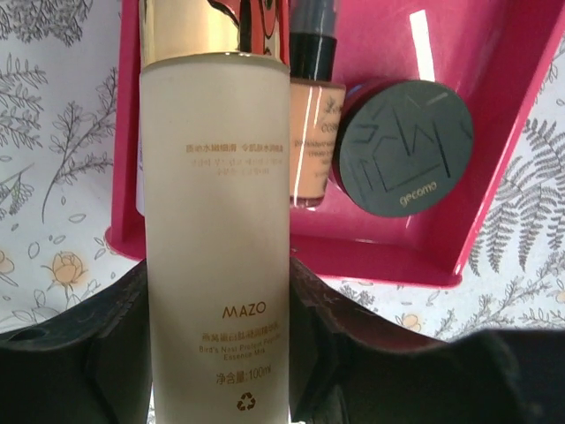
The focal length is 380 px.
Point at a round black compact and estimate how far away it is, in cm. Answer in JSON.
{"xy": [404, 139], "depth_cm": 16.4}
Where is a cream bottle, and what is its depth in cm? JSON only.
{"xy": [214, 72], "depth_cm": 9.0}
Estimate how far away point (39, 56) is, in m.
0.17
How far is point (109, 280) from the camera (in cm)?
21.4
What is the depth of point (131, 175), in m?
0.16
